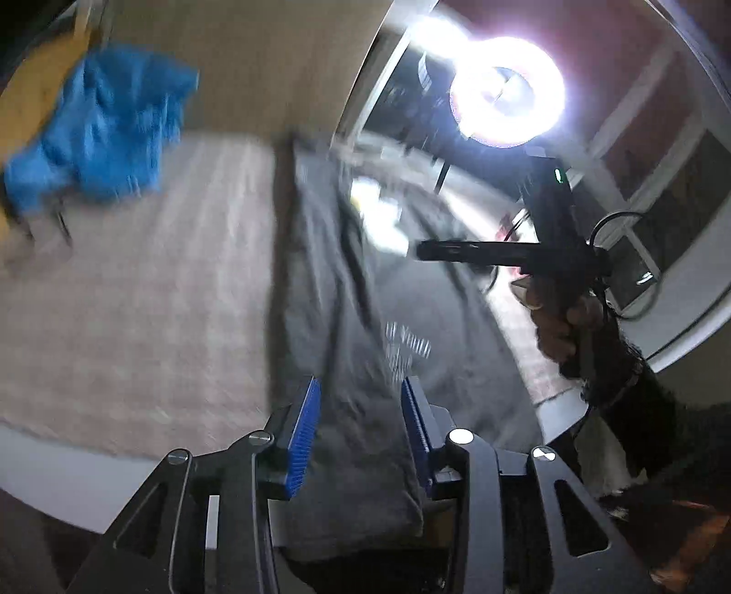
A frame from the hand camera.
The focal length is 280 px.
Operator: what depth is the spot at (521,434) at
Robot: approximately 0.321 m
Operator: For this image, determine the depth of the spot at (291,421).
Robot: approximately 0.086 m
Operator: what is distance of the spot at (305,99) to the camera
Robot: approximately 0.410 m
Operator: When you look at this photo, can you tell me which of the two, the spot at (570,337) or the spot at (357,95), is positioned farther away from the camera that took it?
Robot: the spot at (357,95)
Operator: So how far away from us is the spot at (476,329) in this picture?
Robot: approximately 0.405 m
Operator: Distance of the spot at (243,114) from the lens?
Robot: approximately 0.394 m
